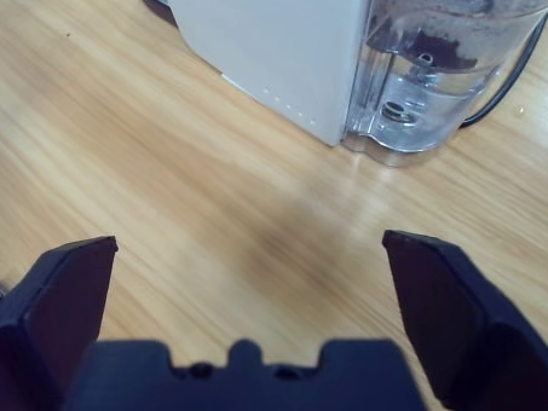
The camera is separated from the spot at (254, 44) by 267 mm.
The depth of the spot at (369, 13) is 195 mm.
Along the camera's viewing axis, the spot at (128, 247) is 294 mm out.
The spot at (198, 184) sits 309 mm from the camera.
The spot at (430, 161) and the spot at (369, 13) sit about 141 mm from each other.
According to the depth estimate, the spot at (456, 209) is 285 mm from the camera.
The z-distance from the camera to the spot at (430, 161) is 299 mm.
